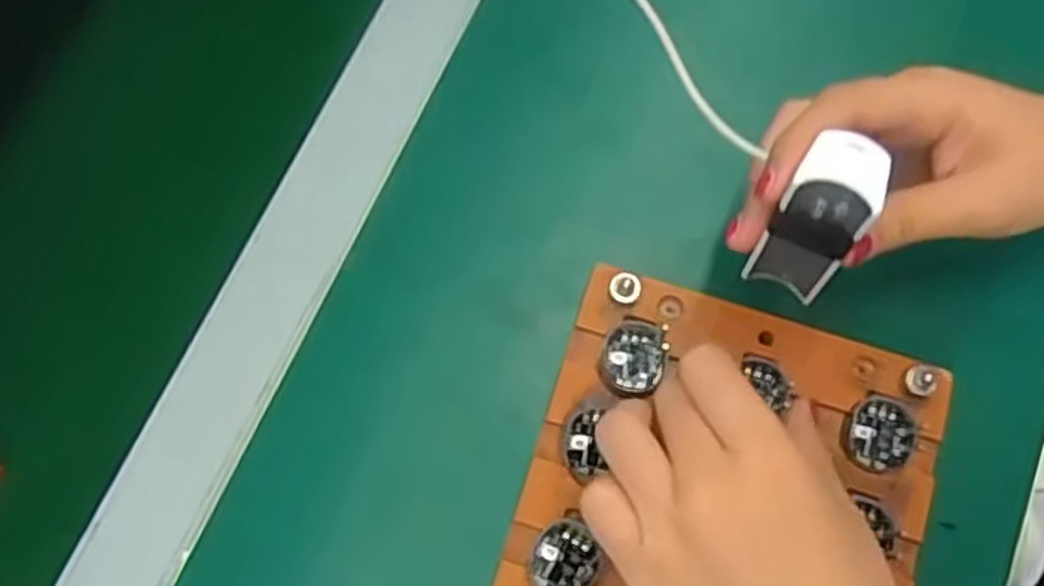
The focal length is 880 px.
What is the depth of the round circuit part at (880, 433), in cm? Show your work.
Edge pixels: (879, 393), (879, 473)
Actual span ≈ 3.1 cm
Apparent span = 473 - 393 = 80 px
Distance = focal length × actual span / apparent span = 880 × 3.1 / 80 = 34.1 cm
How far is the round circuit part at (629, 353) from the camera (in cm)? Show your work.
Edge pixels: (633, 318), (633, 398)
Actual span ≈ 3.2 cm
Apparent span = 398 - 318 = 80 px
Distance = focal length × actual span / apparent span = 880 × 3.2 / 80 = 35.2 cm
